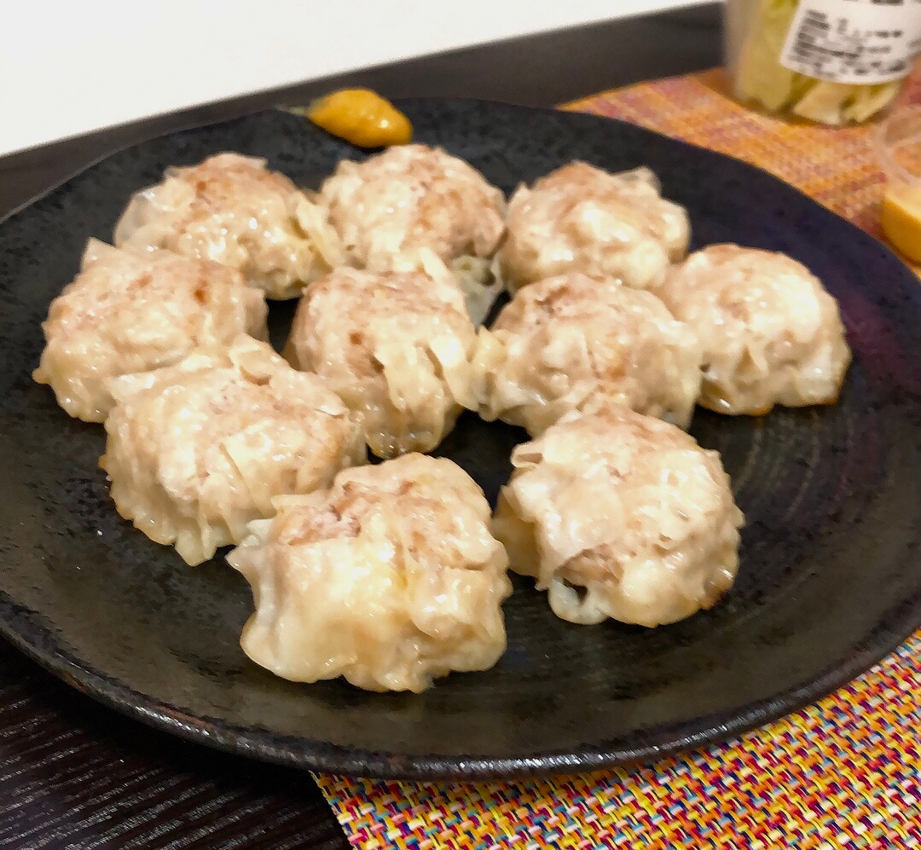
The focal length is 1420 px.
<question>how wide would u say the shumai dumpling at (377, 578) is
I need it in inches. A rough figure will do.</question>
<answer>2 inches</answer>
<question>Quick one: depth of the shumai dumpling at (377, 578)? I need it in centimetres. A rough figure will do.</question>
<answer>28 centimetres</answer>
